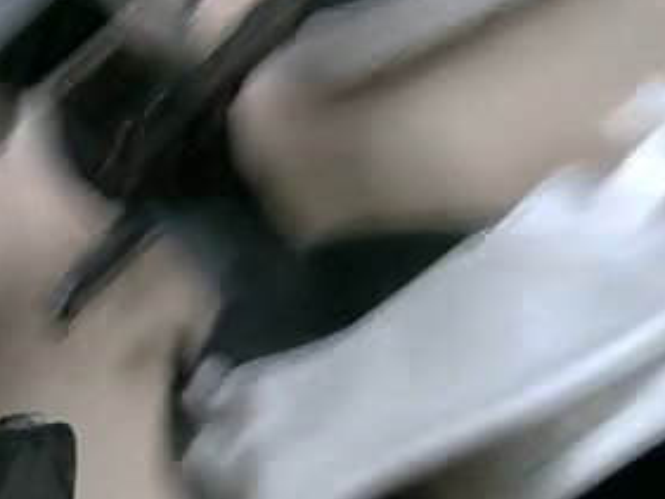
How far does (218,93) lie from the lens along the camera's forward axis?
25.1cm

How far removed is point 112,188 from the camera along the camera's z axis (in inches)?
9.99

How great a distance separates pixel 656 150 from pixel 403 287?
2.31 inches

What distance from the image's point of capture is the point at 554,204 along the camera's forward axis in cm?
18.2

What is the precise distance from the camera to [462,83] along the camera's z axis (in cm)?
31.7

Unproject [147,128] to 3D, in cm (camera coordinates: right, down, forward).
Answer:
(-4.8, -3.1, 24.4)

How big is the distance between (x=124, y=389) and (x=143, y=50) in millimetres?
95

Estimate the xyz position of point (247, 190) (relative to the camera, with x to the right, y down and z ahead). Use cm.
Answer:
(-2.3, -1.6, 25.6)

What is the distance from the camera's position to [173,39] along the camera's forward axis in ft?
0.838

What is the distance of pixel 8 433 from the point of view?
3.18 inches

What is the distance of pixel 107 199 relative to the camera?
25.6 cm

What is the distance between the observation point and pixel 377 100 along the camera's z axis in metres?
0.331

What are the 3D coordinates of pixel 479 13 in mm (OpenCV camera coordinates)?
(50, -79, 326)

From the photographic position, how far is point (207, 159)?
251 mm
